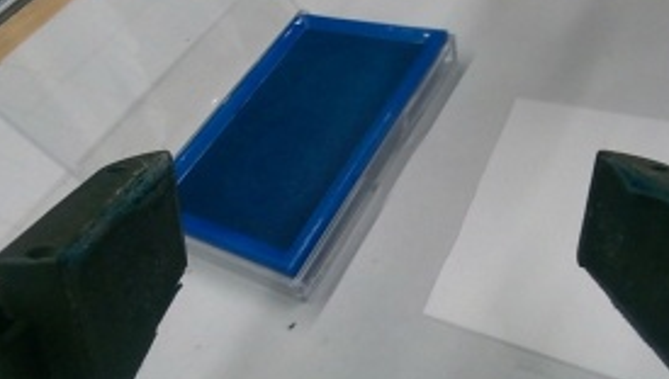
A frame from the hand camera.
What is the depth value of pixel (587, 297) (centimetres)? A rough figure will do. 16
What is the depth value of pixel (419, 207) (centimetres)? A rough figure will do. 20
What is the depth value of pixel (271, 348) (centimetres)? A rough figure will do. 18
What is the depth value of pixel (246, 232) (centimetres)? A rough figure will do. 20
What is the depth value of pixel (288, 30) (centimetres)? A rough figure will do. 27
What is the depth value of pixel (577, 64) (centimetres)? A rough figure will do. 23
